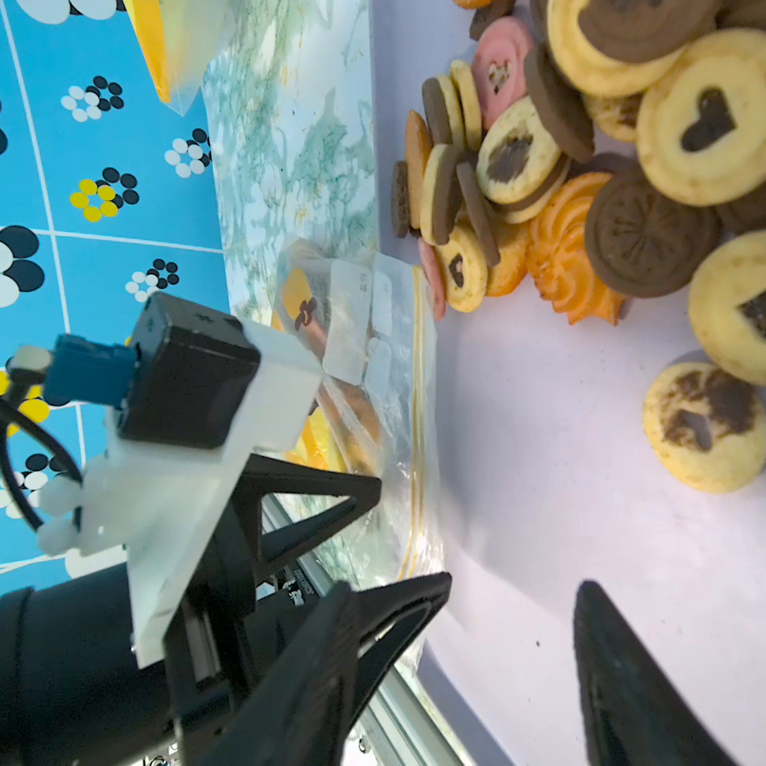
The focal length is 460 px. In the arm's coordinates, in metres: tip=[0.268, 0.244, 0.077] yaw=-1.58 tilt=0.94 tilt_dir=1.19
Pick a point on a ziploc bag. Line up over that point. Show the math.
Ziploc bag: at (355, 304)
Going straight down, the gripper lands at: (639, 504)
Offset right in the image ≈ -0.171 m
Offset up in the image ≈ 0.044 m
Image right, in the arm's axes = (cos(yaw), sin(yaw)) = (cos(-1.58), sin(-1.58)) = (-0.009, -1.000)
Image up, in the arm's axes = (-sin(yaw), cos(yaw)) = (1.000, -0.009)
Move = offset right · image right + offset up · image up = -0.171 · (-0.009, -1.000) + 0.044 · (1.000, -0.009) = (0.046, 0.171) m
Target = tip + move = (0.268, 0.244) + (0.046, 0.171) = (0.314, 0.415) m
Length of the move = √(0.046² + 0.171²) = 0.177 m
Lined up to begin with (within 0.02 m)? 0.177 ≥ 0.02, so no
